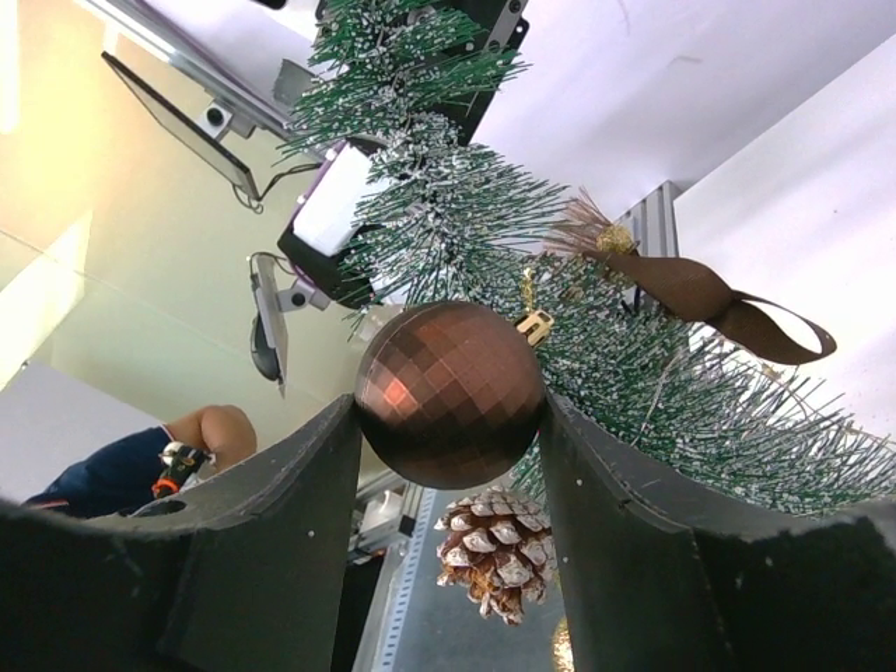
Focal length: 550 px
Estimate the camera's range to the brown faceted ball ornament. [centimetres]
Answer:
12.7
